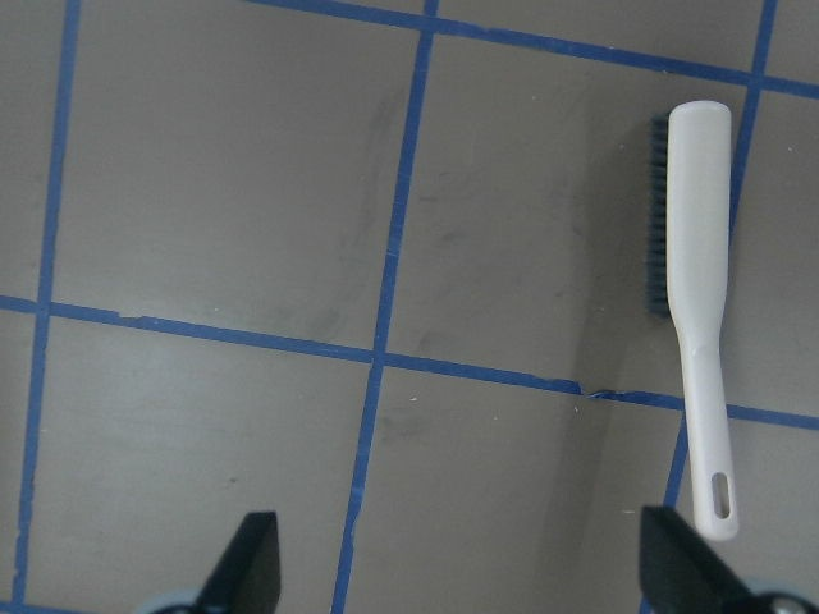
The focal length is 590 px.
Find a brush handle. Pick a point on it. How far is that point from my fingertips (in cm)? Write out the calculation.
Where the fingertips would meet: pixel (457, 525), depth ≈ 16.0 cm
Brush handle: pixel (698, 124), depth ≈ 36.9 cm
Forward = object depth - fingertip depth = 36.9 - 16.0 = 20.9 cm
Right of the fingertips ≈ 16.5 cm
Down from the fingertips ≈ -17.2 cm
Distance = √(forward² + right² + down²) = √(20.9² + 16.5² + (-17.2)²) = 31.7 cm
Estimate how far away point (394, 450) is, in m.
0.45
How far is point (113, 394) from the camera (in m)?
0.44
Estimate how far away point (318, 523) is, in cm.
45.1
